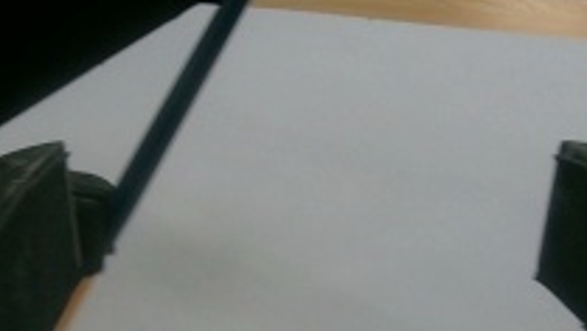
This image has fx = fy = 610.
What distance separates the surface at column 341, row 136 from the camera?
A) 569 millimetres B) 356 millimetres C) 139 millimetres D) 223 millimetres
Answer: B
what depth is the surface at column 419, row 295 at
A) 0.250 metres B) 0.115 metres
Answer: A
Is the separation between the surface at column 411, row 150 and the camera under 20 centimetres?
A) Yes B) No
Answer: B
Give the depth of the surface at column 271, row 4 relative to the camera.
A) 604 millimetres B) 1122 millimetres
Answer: A
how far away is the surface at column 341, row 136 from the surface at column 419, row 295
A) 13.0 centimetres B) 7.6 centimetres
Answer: A
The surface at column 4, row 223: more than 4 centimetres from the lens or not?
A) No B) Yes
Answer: B
